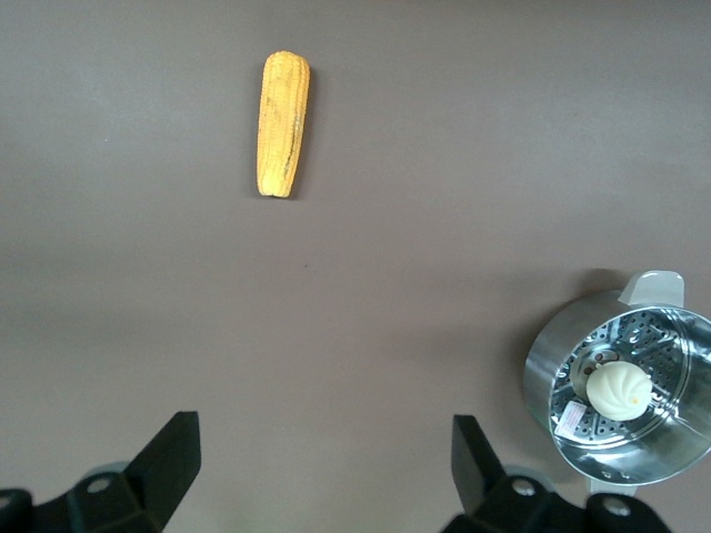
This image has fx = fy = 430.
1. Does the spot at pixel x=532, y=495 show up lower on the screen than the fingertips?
Yes.
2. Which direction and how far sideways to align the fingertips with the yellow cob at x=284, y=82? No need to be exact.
6cm to the left, more or less.
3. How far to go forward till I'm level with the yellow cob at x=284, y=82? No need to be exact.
About 32cm.
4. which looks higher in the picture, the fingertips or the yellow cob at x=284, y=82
In the picture, the yellow cob at x=284, y=82 appears higher than the fingertips.
